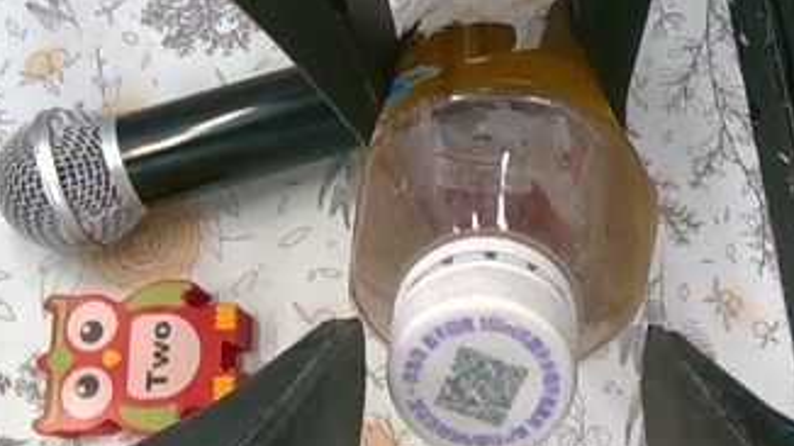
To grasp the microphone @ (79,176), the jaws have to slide left.
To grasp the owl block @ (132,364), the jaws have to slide left.
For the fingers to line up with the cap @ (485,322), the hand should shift 0.1 in left.
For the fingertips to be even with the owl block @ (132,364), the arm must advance 3.6 in.
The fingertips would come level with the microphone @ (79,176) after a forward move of 5.3 in.
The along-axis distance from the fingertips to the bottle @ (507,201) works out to 1.2 in.
